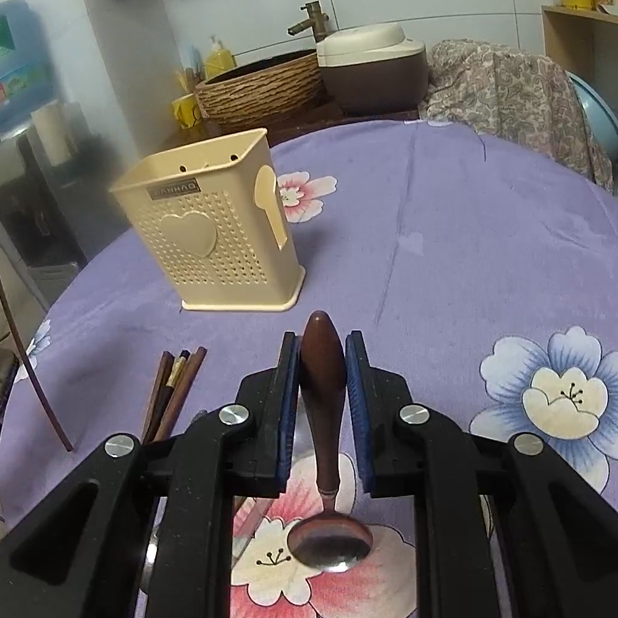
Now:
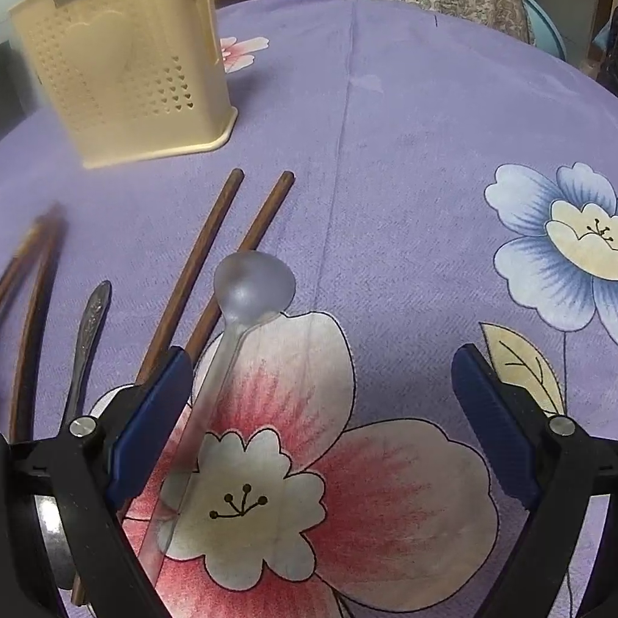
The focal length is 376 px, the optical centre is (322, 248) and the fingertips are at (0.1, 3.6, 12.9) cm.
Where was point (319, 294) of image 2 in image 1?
[344, 441]
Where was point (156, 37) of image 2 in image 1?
[234, 233]
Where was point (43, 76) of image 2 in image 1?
[146, 242]
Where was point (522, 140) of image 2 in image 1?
[531, 302]
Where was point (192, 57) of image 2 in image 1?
[263, 245]
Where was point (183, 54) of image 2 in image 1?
[256, 244]
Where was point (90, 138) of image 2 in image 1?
[187, 288]
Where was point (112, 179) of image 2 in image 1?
[206, 323]
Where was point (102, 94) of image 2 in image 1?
[195, 263]
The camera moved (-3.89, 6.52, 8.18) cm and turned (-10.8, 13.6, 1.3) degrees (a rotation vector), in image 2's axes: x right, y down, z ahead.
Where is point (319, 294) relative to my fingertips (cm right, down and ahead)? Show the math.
Same point in image 1: (344, 441)
Lens distortion: too large to triangulate
Depth ≈ 16.7 cm
Right of the camera = (x − centre x) × depth / focal length = (319 − 322) × 16.7 / 376 = -0.1 cm
Down from the camera = (y − centre y) × depth / focal length = (294 − 248) × 16.7 / 376 = 2.0 cm
Offset = (right, down, depth) − fingertips = (-0.1, 2.0, 16.7) − (0.1, 3.6, 12.9) = (-0.2, -1.6, 3.8) cm
If I closed now, would that point be between the fingertips? no
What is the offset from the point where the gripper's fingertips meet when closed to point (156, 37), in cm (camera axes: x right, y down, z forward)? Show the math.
Same point in image 1: (234, 233)
Lens distortion: too large to triangulate
Depth ≈ 18.7 cm
Right of the camera ≈ -10.1 cm
Down from the camera ≈ -12.9 cm
Offset = (right, down, depth) − fingertips = (-10.1, -12.9, 18.7) − (0.1, 3.6, 12.9) = (-10.2, -16.5, 5.8) cm
If I closed now, would that point be between the fingertips? no
